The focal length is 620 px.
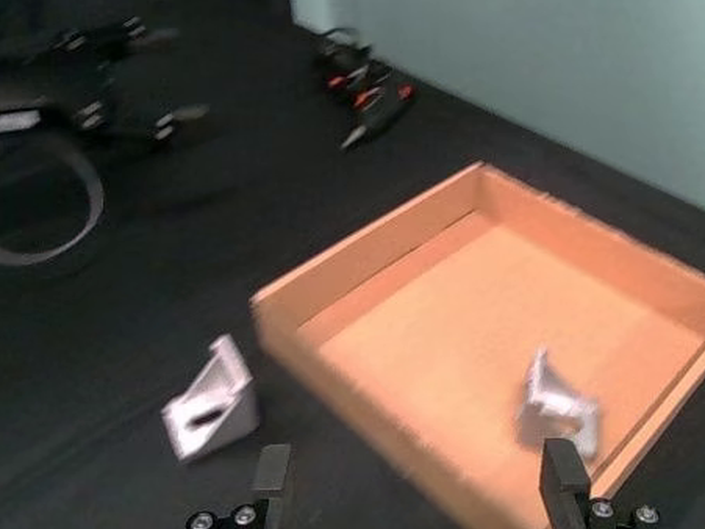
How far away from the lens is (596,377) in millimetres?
349

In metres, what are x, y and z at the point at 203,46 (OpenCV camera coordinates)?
(-0.172, -0.254, 0.714)

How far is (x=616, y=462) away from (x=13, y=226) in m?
0.431

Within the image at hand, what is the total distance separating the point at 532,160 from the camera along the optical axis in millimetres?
521

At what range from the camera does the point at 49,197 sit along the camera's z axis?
48.7 centimetres

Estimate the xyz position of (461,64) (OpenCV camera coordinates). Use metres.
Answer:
(0.173, -0.315, 0.962)

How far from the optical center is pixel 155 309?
0.397m

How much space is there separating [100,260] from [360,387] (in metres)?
0.230

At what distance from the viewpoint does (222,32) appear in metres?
0.747

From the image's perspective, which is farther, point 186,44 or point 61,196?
point 186,44

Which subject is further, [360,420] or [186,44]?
[186,44]

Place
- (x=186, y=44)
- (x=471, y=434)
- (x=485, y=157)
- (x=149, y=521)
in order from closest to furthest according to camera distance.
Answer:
1. (x=149, y=521)
2. (x=471, y=434)
3. (x=485, y=157)
4. (x=186, y=44)

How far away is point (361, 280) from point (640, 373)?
17.8 centimetres

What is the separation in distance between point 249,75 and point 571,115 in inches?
18.02

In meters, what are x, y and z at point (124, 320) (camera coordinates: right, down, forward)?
(-0.143, 0.035, 0.390)

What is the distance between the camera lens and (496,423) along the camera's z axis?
1.073 ft

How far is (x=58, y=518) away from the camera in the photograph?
0.295 metres

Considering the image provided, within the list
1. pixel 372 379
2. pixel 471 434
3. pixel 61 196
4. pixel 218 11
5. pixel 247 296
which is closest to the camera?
pixel 471 434

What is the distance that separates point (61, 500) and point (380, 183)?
31.4 centimetres

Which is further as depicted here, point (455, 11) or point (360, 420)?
point (455, 11)

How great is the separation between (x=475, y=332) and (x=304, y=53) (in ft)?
1.443

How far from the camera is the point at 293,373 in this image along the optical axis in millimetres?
357

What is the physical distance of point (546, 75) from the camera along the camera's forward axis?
33.35 inches
